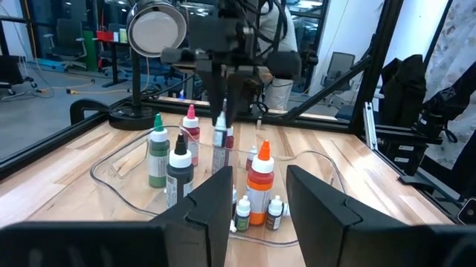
I need the distance from the fingertips to the bottle seen at (x=260, y=180).
Answer:
about 20.6 cm
